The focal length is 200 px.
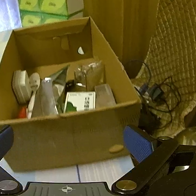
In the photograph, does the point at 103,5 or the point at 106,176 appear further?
the point at 103,5

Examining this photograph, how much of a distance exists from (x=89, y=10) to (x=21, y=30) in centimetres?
44.1

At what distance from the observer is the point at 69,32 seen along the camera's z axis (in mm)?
506

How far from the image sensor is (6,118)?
318mm

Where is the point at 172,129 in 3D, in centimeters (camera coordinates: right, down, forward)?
(30.7, 13.1, 79.2)

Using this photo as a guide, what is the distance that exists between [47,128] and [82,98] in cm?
13.1

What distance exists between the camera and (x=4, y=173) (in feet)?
0.201

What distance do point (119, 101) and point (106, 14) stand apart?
62.9 centimetres

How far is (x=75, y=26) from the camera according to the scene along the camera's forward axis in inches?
19.66

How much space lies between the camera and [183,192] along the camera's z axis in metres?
0.056

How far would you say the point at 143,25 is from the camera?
964 mm

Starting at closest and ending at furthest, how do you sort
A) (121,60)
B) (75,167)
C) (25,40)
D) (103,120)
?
(103,120), (75,167), (25,40), (121,60)

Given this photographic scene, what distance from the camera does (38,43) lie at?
0.508m

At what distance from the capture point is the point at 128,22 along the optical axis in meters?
0.928

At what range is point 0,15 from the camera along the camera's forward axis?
1430 mm

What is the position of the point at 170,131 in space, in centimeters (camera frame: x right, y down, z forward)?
(30.0, 13.8, 78.9)

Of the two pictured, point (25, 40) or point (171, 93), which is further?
point (171, 93)

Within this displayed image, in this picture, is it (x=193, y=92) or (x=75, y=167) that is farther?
(x=193, y=92)

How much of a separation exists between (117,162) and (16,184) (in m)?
0.299

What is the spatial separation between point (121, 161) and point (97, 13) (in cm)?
70.0

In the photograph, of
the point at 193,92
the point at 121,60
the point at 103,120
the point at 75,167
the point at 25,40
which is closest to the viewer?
the point at 103,120

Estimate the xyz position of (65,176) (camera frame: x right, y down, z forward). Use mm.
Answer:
(-50, 132, 318)

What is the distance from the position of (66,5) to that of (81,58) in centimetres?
18.9
